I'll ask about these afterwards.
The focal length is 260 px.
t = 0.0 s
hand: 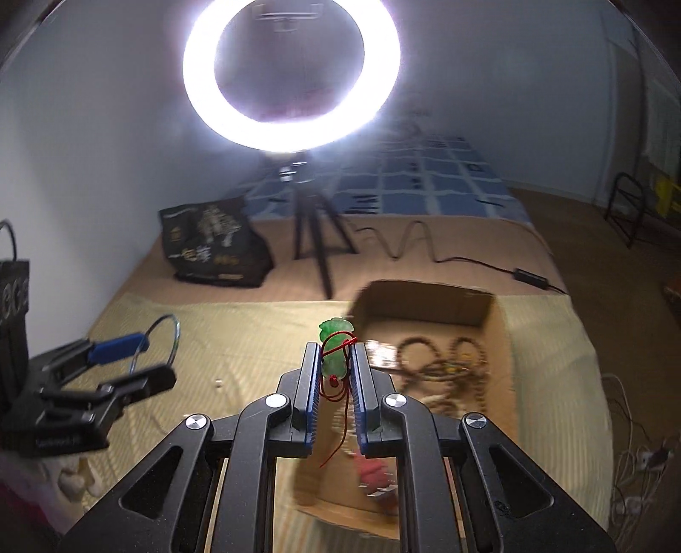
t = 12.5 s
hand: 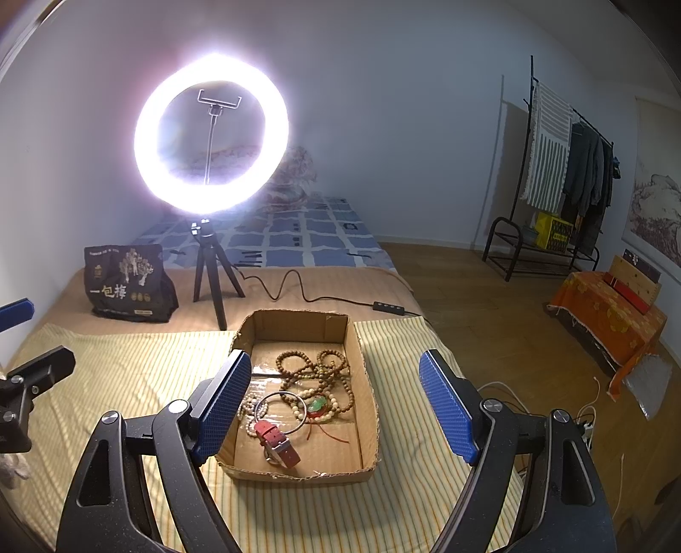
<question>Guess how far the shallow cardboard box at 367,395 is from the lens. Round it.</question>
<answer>Estimated at 0.30 meters.</answer>
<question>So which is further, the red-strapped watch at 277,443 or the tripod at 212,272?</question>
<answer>The tripod.</answer>
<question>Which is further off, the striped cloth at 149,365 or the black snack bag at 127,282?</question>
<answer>Looks like the black snack bag.</answer>
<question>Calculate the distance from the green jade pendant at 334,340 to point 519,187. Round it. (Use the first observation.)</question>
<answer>~1.80 meters</answer>
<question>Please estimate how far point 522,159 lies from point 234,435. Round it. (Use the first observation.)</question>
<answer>1.82 meters</answer>
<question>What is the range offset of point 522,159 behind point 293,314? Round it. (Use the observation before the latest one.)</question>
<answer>Point 522,159 is 0.80 meters farther back.</answer>
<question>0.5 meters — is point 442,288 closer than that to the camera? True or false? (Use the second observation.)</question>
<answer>false</answer>
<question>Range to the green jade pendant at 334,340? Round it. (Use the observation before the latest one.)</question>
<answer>0.13 meters.</answer>
